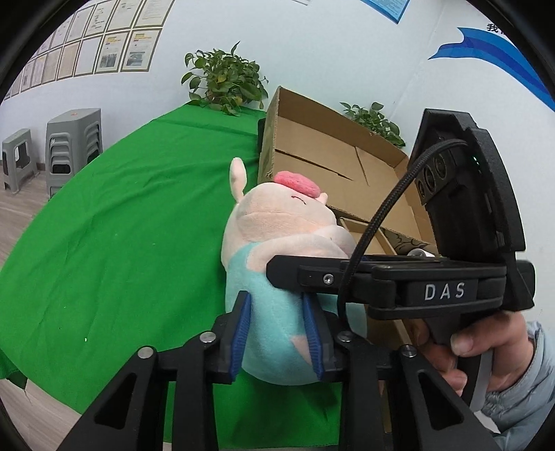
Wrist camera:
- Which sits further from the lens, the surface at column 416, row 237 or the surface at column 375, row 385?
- The surface at column 416, row 237 is further away.
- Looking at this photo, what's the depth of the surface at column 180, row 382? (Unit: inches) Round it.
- Roughly 2 inches.
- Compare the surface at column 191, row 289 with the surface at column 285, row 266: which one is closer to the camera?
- It's the surface at column 285, row 266.
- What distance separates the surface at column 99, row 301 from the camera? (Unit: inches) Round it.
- Looks like 5 inches.
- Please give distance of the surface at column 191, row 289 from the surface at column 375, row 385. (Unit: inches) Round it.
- About 7 inches.
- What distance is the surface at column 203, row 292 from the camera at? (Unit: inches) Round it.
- The camera is 7 inches from the surface at column 203, row 292.
